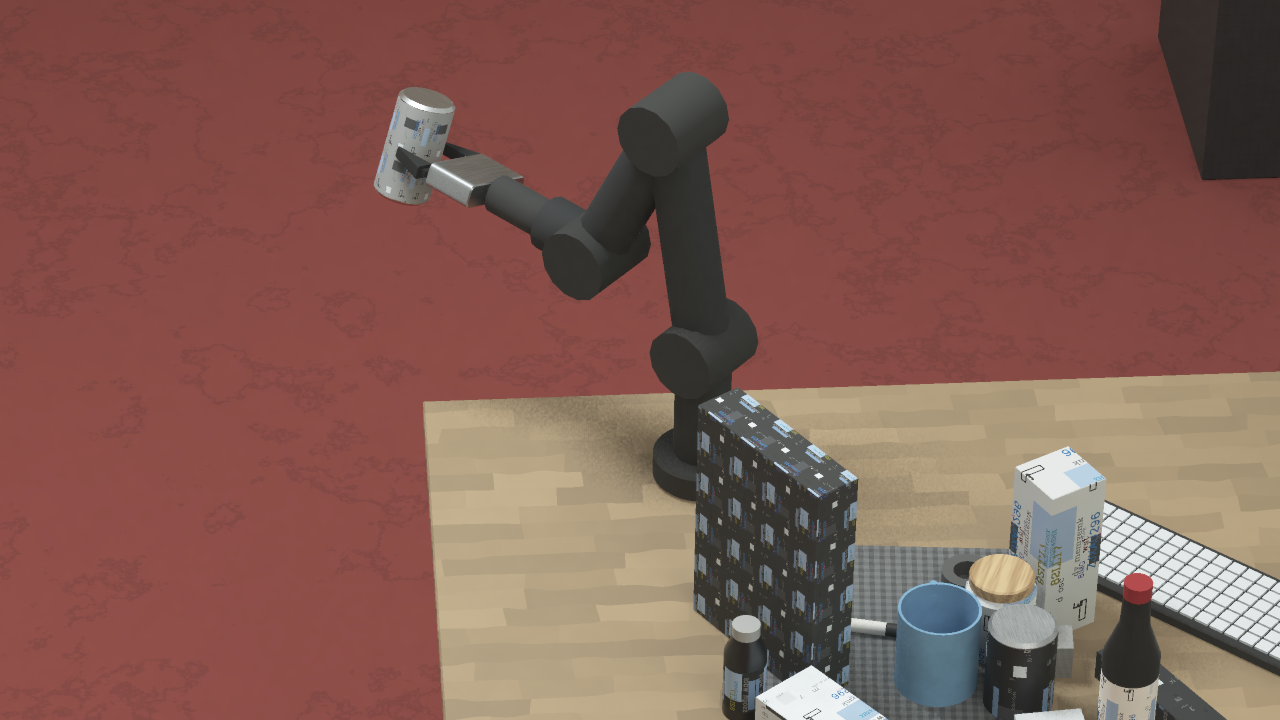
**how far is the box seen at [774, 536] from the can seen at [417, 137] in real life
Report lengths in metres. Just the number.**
0.70

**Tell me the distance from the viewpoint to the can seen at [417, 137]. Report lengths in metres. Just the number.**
5.42

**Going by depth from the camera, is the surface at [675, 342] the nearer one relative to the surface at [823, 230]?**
yep

